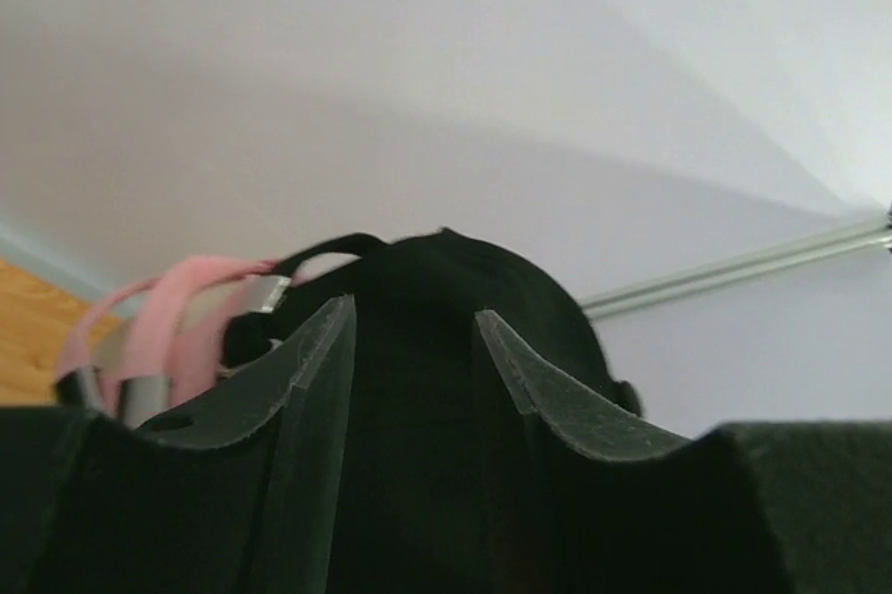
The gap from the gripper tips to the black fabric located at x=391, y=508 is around 89 mm.
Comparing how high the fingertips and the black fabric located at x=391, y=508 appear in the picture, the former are higher.
